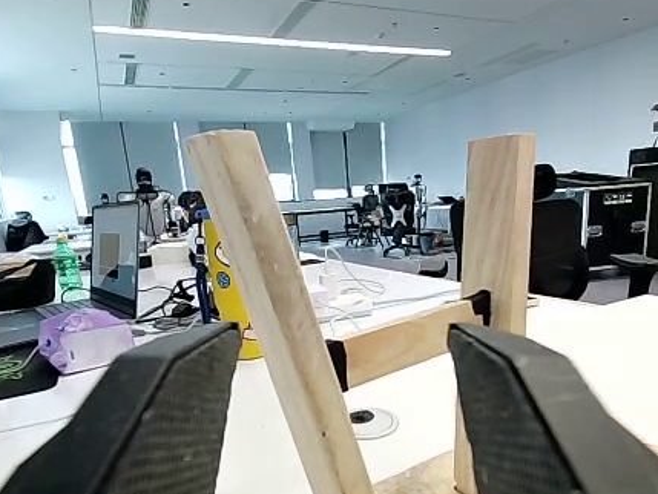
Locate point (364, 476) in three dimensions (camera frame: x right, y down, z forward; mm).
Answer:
(16, 102, 197)

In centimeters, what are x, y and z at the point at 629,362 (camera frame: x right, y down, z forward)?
(33.3, 12.8, 49.9)

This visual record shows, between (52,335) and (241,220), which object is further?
(52,335)

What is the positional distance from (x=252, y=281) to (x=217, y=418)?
105mm

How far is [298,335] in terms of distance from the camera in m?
0.18

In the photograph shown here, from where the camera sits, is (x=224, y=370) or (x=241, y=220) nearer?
(x=224, y=370)

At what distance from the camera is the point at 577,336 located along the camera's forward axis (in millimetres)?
606

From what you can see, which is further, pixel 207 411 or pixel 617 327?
pixel 617 327

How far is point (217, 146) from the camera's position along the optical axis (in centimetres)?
17.5

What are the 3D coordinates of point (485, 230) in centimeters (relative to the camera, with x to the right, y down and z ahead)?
(9.2, -0.9, 27.3)

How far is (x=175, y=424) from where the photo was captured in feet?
0.22

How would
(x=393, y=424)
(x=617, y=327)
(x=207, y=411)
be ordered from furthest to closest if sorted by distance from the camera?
(x=617, y=327)
(x=393, y=424)
(x=207, y=411)

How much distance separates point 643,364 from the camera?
1.609 feet

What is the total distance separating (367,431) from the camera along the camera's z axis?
0.39m

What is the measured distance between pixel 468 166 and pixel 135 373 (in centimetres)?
25.2

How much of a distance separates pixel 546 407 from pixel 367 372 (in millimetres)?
162

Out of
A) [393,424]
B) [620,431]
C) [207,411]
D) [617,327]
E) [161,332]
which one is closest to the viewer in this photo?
[620,431]

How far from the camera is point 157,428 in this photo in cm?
6.3

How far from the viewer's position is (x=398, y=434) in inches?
15.05

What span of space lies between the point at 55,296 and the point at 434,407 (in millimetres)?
1153

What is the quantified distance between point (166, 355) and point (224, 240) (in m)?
0.13

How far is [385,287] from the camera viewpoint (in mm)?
1055

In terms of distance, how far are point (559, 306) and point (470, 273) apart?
23.03 inches
